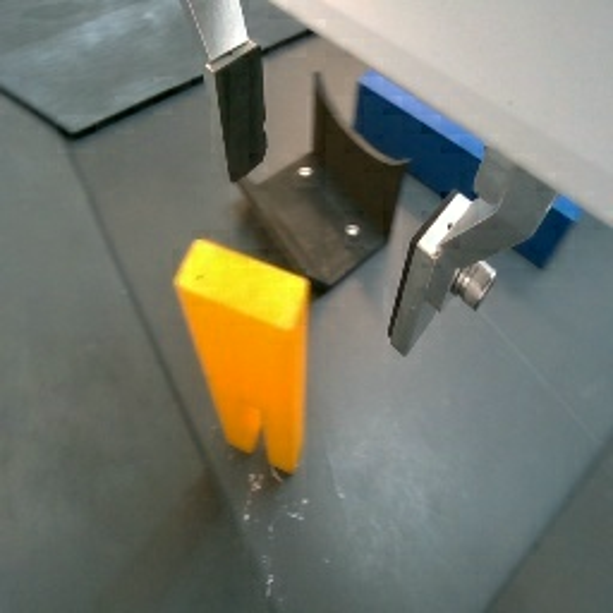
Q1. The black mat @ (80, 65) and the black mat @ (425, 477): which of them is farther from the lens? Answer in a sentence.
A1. Of the black mat @ (80, 65) and the black mat @ (425, 477), the camera is farther from the black mat @ (80, 65).

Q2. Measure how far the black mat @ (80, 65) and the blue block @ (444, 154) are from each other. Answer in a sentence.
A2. The blue block @ (444, 154) lies at a distance from the black mat @ (80, 65) of about 40.5 cm.

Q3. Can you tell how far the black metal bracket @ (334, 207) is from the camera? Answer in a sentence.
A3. The range from the camera to the black metal bracket @ (334, 207) is 37.5 cm.

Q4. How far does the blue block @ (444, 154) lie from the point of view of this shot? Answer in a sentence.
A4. Seen from the camera, the blue block @ (444, 154) lies at a depth of 36.7 cm.

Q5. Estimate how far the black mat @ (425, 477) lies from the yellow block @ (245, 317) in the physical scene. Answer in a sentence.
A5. In the real scene, the yellow block @ (245, 317) and the black mat @ (425, 477) are separated by 18.7 cm, point to point.

